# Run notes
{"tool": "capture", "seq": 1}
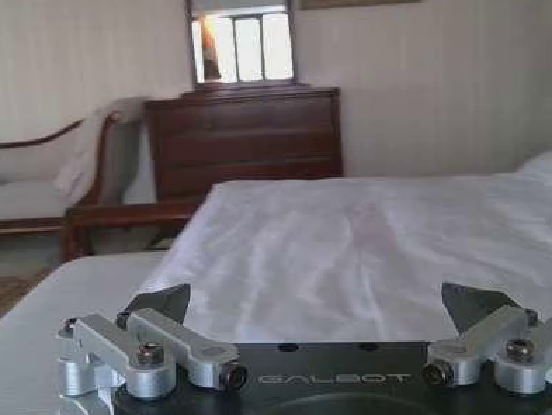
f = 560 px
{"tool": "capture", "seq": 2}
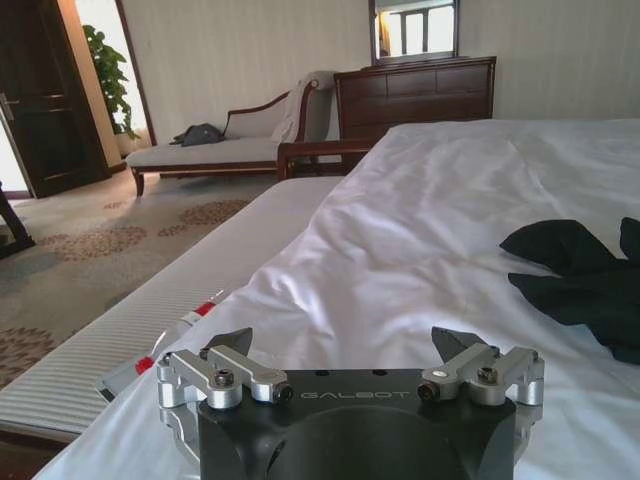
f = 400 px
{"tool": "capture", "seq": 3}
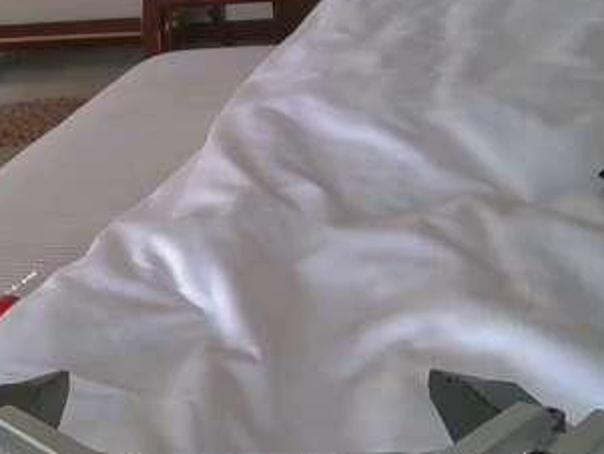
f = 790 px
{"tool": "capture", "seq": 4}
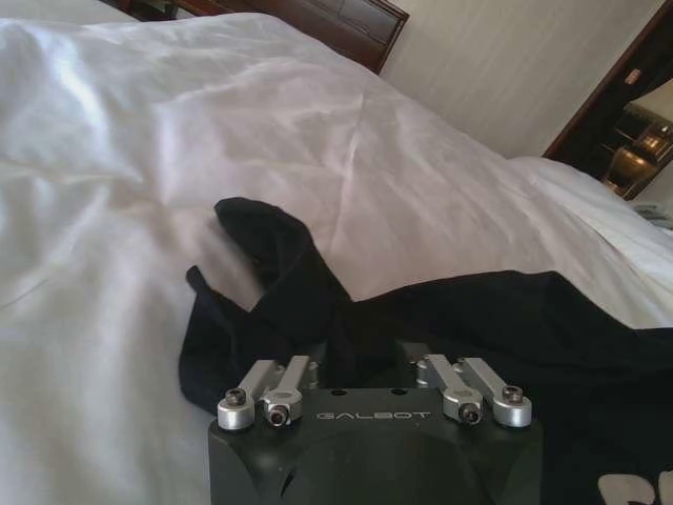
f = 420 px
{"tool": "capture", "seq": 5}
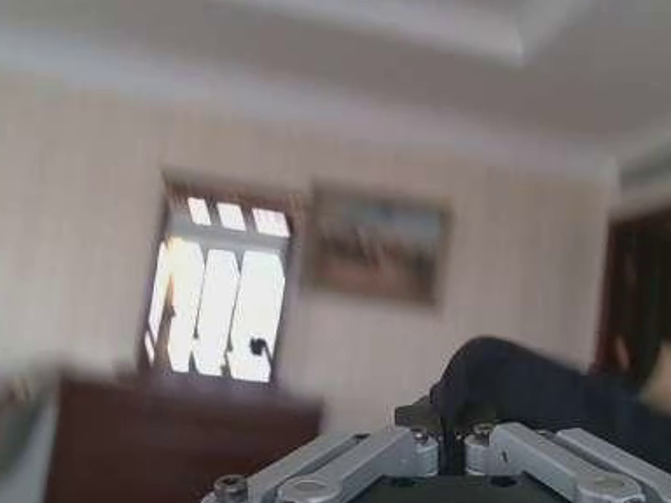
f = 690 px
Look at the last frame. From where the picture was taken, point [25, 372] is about 2.86 m away.
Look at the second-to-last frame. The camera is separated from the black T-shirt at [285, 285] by 0.23 m.
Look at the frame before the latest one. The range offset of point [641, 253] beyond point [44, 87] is 0.58 m.
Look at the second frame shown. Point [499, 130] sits 1.25 m from the camera.
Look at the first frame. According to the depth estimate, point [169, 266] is 1.18 m from the camera.
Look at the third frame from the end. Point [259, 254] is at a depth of 0.45 m.
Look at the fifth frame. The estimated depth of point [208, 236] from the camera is 3.63 m.
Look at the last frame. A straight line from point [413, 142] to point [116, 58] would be 1.63 m long.
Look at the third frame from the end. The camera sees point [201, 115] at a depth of 1.28 m.
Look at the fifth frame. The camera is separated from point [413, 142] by 3.85 m.
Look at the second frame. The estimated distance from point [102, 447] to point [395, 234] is 0.44 m.
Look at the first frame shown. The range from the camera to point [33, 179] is 3.71 m.
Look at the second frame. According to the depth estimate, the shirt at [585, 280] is 0.33 m from the camera.
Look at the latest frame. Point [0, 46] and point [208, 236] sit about 1.40 m from each other.
